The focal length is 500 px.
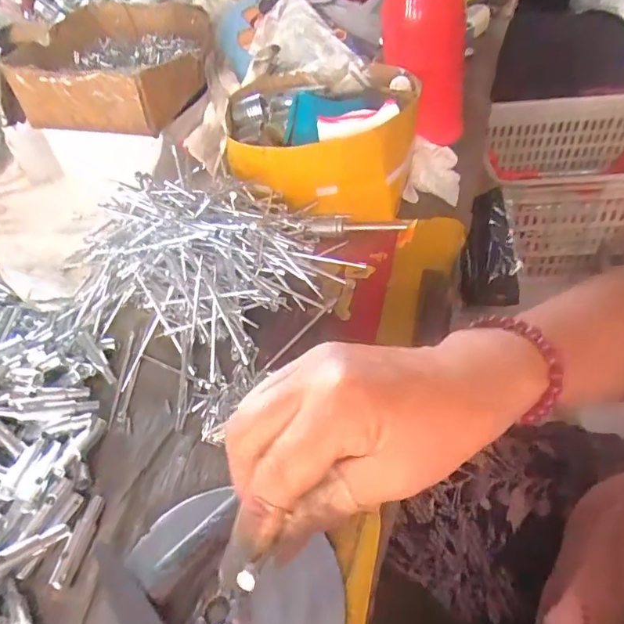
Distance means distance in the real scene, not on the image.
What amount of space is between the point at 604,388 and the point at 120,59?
58.0 cm

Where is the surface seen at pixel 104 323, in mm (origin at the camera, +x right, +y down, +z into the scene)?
(-179, 10, 431)

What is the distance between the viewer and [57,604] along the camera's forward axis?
0.934 ft

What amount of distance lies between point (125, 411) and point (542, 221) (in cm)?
96.9

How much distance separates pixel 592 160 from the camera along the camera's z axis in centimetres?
125.9

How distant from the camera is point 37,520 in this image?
0.304 m

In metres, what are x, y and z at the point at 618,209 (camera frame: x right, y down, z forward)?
(0.639, -0.214, 1.016)

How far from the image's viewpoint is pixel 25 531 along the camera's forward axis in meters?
0.300

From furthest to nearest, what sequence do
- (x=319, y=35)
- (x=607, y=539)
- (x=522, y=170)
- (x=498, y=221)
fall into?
(x=522, y=170), (x=498, y=221), (x=319, y=35), (x=607, y=539)

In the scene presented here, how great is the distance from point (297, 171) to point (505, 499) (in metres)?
0.339

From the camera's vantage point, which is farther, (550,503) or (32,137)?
(32,137)

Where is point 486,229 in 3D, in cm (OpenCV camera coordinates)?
(35.8, -17.1, 100.4)

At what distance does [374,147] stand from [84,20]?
404mm

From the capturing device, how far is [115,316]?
436 mm

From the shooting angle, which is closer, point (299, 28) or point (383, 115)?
point (383, 115)

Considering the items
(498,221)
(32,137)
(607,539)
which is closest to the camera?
(607,539)

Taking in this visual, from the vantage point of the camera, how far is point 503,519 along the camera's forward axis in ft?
1.405

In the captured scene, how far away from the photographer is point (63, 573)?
0.950 feet

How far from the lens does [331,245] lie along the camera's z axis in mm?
456

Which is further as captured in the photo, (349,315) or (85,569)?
(349,315)

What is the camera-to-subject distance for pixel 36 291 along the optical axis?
1.472 feet

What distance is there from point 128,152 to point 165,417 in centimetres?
34.1

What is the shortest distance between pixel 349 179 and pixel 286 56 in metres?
0.173
